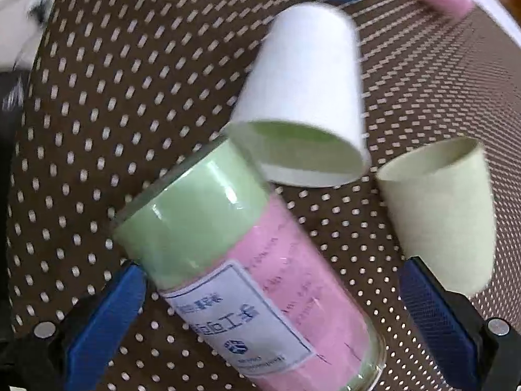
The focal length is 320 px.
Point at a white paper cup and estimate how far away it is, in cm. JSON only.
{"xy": [296, 116], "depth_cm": 12.5}
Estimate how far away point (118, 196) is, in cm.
14.9
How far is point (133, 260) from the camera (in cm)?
11.2
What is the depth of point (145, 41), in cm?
16.6
